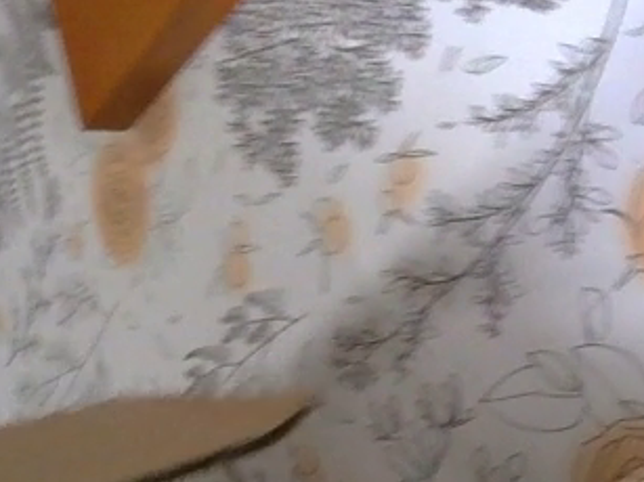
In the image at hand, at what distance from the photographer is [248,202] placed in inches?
9.56

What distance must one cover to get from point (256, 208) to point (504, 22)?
0.10 metres

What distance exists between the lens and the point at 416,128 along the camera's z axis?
0.618 feet

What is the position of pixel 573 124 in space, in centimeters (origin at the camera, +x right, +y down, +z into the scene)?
(4.9, -2.3, 15.7)

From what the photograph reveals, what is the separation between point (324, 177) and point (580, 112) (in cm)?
7.8

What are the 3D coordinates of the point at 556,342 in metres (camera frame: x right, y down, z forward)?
(0.048, 0.021, 0.164)

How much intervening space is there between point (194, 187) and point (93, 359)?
108mm

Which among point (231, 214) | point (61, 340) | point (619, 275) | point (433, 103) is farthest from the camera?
point (61, 340)

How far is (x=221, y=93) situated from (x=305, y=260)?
0.201 feet

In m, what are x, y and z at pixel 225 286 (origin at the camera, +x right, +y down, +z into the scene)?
(-0.030, 0.014, 0.256)

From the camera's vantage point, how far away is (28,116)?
1.204ft

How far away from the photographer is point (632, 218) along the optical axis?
5.86 inches

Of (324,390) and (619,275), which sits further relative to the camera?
(324,390)

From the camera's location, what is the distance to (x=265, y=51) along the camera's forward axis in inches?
9.07

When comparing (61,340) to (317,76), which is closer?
(317,76)

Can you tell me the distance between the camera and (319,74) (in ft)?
0.70

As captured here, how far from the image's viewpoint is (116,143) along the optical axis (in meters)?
0.30

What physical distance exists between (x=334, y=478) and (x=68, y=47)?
174 millimetres

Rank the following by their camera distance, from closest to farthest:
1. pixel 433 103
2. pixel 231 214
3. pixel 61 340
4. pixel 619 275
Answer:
pixel 619 275
pixel 433 103
pixel 231 214
pixel 61 340

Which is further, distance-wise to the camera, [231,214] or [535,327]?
[231,214]

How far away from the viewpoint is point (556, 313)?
0.16 meters

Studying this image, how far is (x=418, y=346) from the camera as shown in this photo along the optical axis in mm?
194

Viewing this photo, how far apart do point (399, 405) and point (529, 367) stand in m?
0.04
